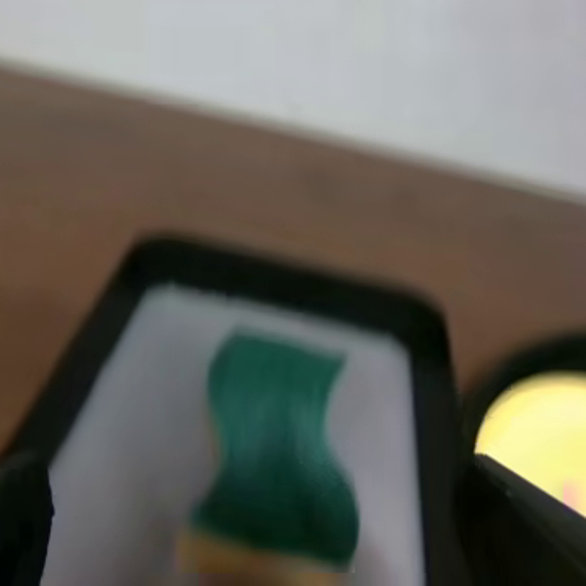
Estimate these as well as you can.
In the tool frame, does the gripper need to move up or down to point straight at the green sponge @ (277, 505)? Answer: down
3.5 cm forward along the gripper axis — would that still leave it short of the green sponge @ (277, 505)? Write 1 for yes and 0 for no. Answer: 1
